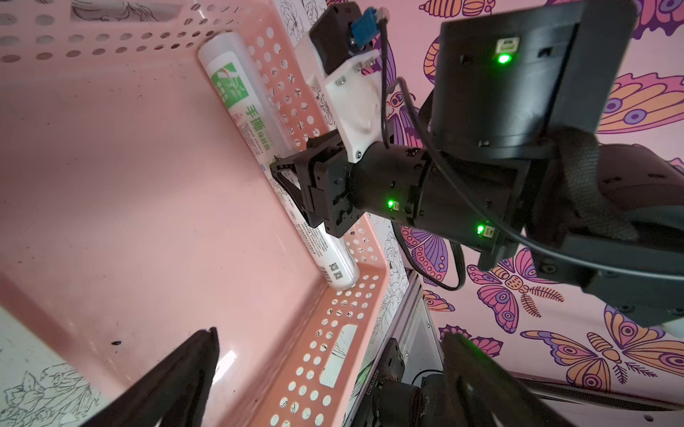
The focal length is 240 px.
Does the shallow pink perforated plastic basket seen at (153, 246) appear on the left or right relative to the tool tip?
Left.
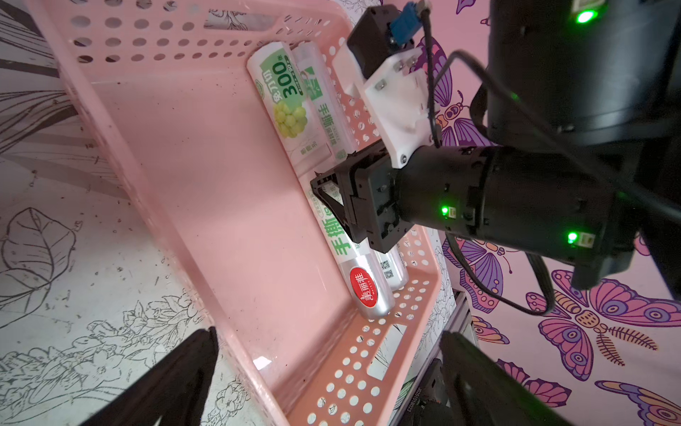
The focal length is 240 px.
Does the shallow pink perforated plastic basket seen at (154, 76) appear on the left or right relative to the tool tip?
Left.
